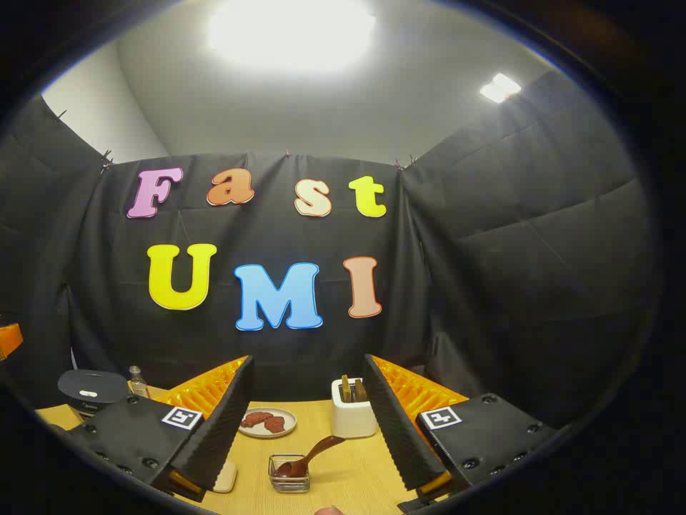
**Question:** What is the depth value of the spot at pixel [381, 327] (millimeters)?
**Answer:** 1043

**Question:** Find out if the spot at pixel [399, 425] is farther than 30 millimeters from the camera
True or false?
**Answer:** True

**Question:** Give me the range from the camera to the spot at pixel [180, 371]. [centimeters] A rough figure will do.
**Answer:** 68

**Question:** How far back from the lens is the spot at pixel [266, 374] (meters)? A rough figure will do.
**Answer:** 0.82

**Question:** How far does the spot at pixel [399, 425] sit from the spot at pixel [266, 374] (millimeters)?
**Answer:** 951

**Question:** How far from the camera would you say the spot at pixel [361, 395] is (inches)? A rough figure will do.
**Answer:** 19

